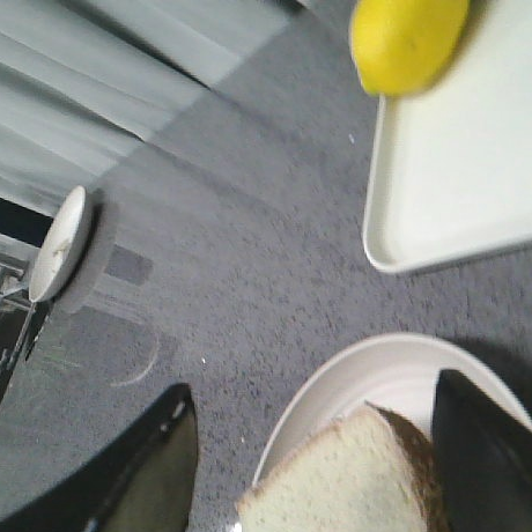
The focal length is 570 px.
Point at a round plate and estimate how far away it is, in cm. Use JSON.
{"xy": [78, 207], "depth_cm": 102.3}
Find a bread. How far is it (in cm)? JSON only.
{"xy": [359, 492], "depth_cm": 21.2}
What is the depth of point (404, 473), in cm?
19.9
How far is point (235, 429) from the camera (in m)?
0.388
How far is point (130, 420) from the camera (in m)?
0.536
